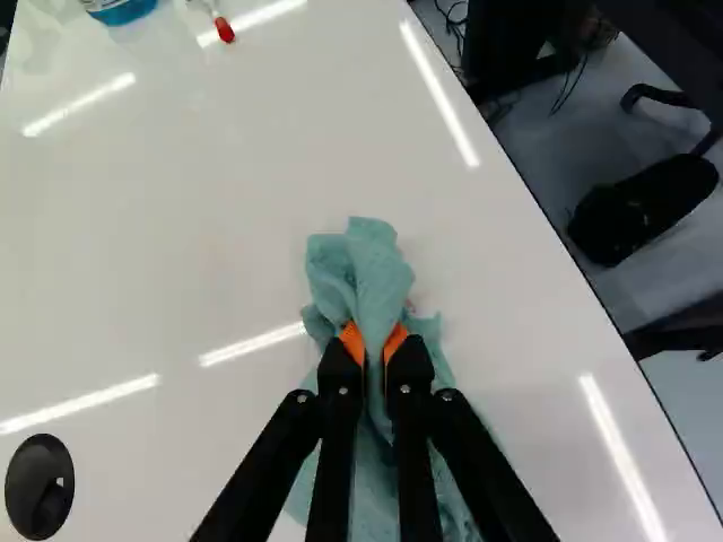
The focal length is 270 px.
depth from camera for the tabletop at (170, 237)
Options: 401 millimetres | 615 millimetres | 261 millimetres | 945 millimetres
261 millimetres
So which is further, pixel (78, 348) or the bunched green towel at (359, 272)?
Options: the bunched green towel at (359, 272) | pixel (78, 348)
pixel (78, 348)
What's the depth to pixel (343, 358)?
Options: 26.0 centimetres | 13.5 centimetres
13.5 centimetres
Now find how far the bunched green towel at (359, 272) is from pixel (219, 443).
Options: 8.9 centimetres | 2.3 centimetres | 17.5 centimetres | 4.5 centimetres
17.5 centimetres
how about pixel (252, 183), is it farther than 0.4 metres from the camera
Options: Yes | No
No
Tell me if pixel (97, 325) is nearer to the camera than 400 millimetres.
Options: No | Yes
Yes
